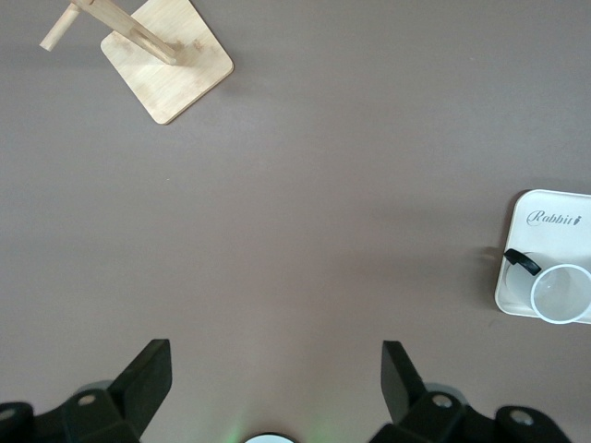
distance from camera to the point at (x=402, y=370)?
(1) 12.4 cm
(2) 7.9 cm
(1)
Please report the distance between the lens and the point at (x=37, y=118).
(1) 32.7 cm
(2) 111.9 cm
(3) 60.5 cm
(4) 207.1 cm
(3)
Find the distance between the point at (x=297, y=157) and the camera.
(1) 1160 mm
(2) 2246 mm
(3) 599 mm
(3)
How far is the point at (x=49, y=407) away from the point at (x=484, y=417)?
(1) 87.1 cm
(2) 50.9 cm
(1)
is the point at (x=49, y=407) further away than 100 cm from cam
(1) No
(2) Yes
(1)
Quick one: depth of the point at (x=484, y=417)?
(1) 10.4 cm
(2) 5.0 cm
(1)
